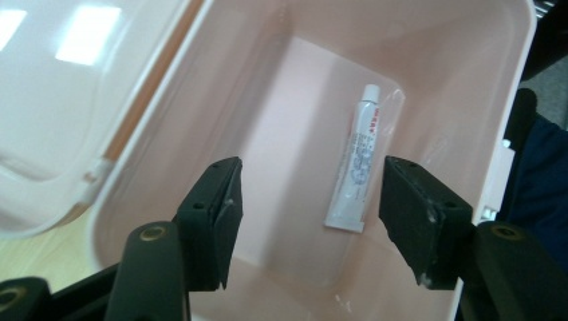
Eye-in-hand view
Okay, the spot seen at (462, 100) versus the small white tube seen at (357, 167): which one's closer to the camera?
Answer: the spot seen at (462, 100)
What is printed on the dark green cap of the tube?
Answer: The tube's cap is white, not dark green, and no print can be made out on it.
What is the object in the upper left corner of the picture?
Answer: It is a shiny, pale, translucent plastic piece that looks like a lid.
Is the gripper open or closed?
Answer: It is open.
